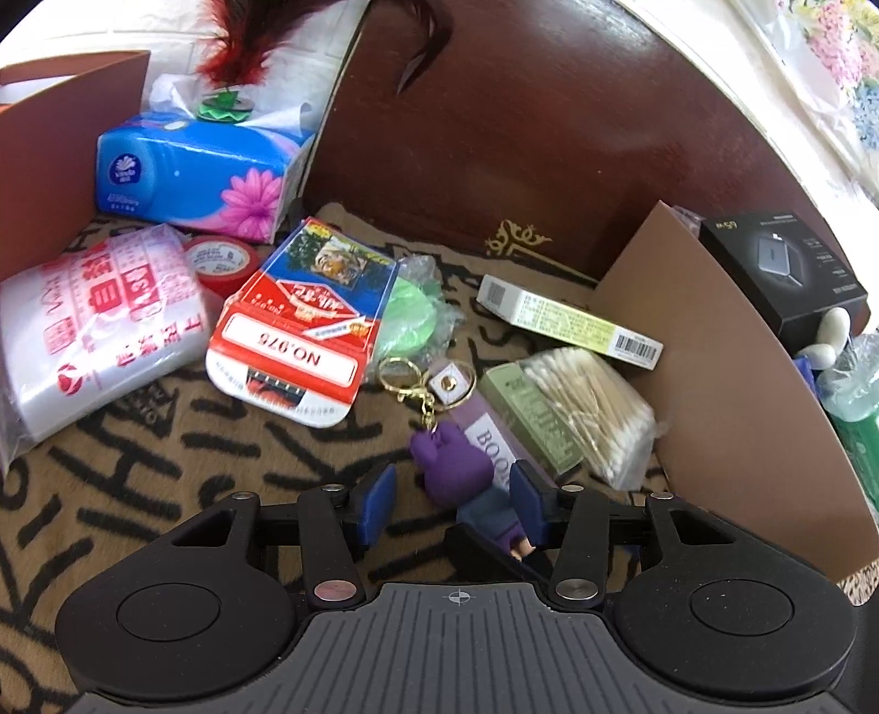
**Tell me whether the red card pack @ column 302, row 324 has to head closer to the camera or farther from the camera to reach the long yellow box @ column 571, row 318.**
farther

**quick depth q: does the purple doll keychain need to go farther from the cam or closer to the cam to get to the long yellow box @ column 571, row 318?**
farther

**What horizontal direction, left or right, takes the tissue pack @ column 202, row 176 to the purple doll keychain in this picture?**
right

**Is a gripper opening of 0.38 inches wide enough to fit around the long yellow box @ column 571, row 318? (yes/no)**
no

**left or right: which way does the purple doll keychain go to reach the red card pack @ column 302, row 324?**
left

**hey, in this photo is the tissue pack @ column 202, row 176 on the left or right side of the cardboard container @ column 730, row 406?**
left

